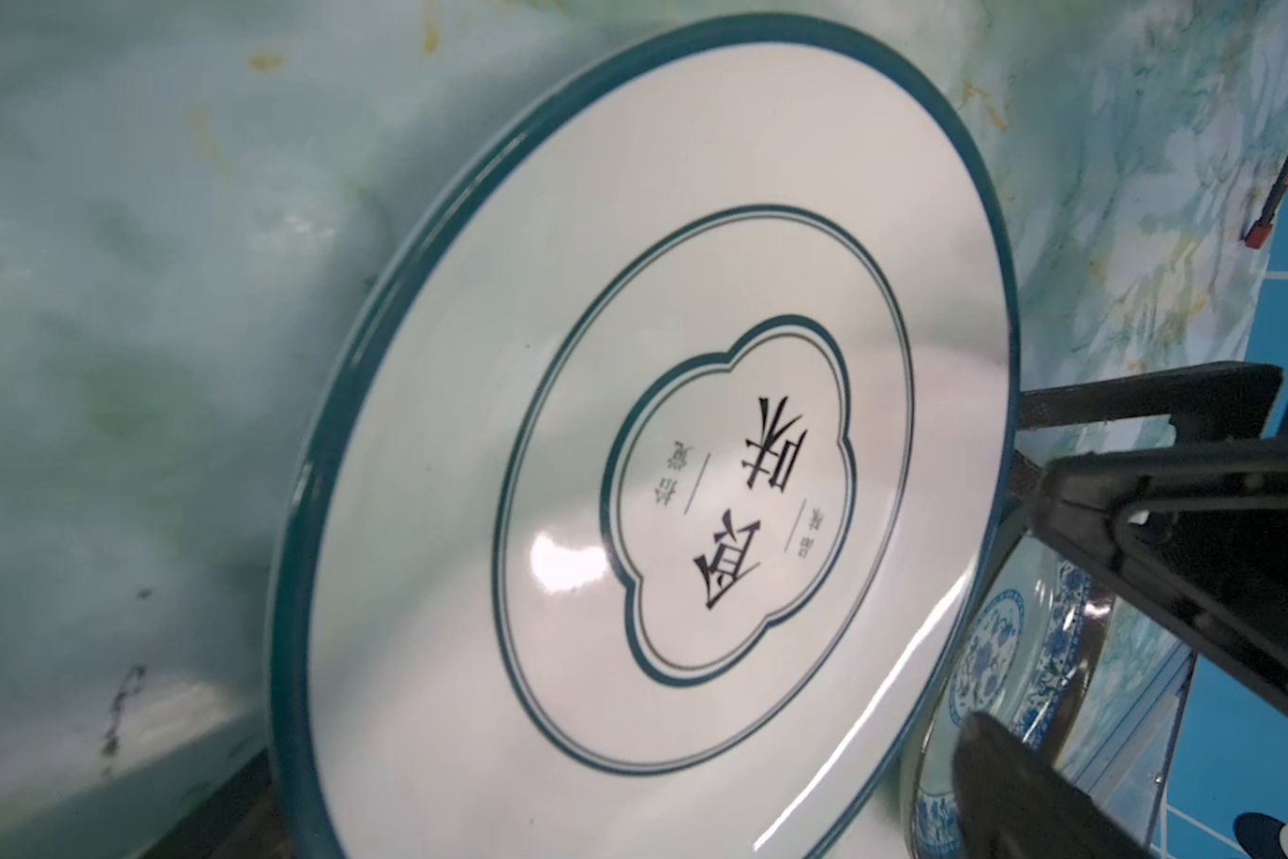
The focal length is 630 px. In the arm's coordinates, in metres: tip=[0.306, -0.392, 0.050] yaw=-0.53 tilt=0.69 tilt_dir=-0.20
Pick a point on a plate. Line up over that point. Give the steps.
Plate: pixel (637, 528)
Where the gripper would land: (548, 658)
Offset right in the picture: about 0.021 m
Offset up in the picture: about 0.018 m
Picture right, in the arm's axes = (cos(yaw), sin(yaw)) = (cos(-0.53), sin(-0.53)) = (0.863, -0.506)
Picture up, in the arm's axes = (-sin(yaw), cos(yaw)) = (0.506, 0.863)
Move = offset right * picture right + offset up * picture up = 0.021 * (0.863, -0.506) + 0.018 * (0.506, 0.863) = (0.027, 0.005) m
Target = tip + move = (0.306, -0.392) + (0.027, 0.005) = (0.333, -0.387) m
Length of the move = sqrt(0.027^2 + 0.005^2) = 0.027 m
Already lined up (within 0.02 m)? 0.027 >= 0.02, so no
